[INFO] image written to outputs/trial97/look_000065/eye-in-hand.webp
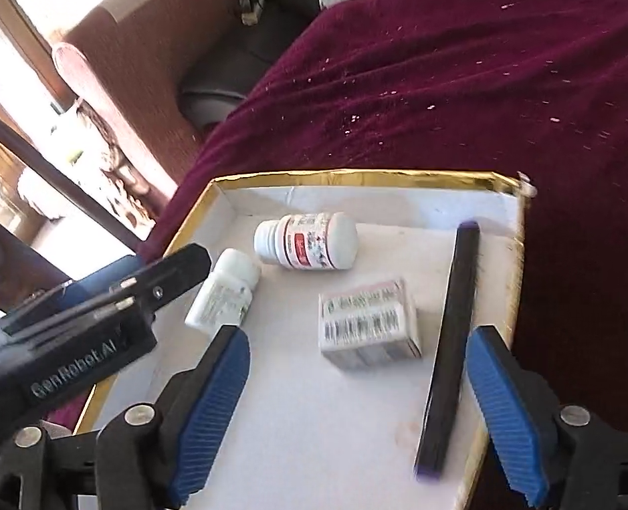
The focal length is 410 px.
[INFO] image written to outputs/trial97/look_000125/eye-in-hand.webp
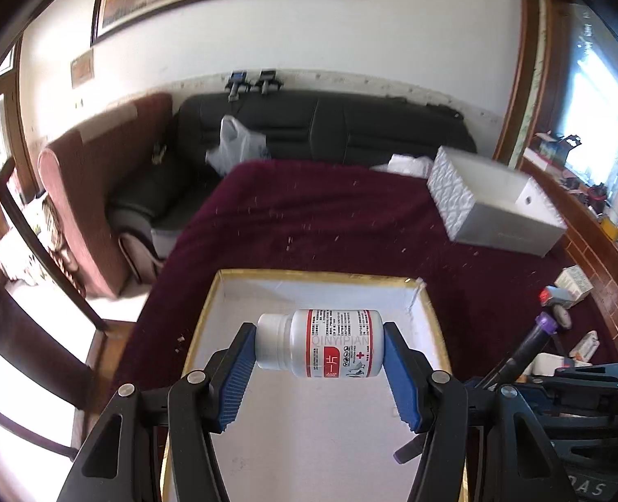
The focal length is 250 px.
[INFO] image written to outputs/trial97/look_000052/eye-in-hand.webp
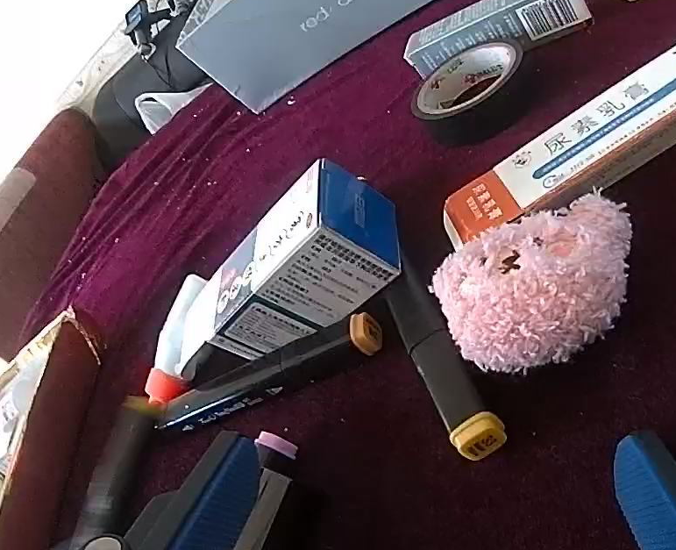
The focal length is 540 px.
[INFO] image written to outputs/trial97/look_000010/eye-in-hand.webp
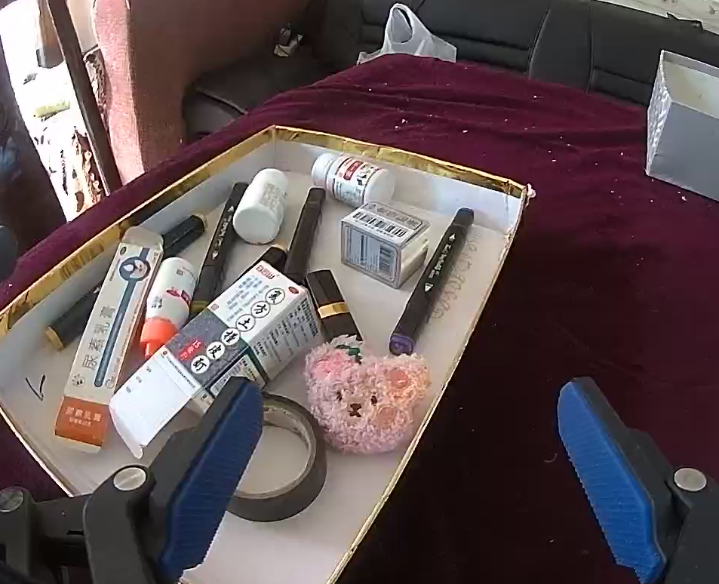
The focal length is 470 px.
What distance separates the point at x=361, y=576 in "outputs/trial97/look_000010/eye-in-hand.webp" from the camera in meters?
0.164 meters.
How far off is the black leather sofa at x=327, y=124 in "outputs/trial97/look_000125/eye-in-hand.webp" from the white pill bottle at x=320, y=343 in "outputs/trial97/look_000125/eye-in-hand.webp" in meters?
1.303 meters.
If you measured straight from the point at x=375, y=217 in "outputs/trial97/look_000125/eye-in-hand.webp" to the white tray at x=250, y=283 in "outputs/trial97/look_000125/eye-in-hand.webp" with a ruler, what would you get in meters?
0.248 meters.
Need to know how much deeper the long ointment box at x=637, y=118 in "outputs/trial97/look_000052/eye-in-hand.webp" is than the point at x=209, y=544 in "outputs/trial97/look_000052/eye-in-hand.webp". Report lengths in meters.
0.054 meters.
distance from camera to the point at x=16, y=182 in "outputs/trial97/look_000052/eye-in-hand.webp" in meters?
1.497 meters.
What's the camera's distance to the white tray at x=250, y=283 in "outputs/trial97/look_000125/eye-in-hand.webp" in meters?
0.261 meters.
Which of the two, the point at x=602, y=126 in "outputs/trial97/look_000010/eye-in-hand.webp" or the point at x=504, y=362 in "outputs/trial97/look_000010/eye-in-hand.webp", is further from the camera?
The point at x=602, y=126 in "outputs/trial97/look_000010/eye-in-hand.webp".
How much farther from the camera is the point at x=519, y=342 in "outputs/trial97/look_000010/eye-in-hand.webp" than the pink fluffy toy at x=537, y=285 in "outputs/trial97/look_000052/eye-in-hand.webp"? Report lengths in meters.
0.141 meters.
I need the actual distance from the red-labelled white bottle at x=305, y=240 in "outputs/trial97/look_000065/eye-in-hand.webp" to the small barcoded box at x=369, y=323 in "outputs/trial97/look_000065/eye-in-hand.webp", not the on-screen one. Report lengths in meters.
0.067 meters.
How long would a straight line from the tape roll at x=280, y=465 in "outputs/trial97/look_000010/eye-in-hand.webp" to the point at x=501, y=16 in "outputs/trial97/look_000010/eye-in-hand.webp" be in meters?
1.483 meters.
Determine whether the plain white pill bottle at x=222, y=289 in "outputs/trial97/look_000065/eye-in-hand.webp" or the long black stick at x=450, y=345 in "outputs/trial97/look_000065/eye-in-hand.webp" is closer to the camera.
The long black stick.
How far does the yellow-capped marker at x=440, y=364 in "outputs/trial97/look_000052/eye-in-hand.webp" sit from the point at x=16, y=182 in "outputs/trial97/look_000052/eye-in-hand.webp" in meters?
1.756 meters.
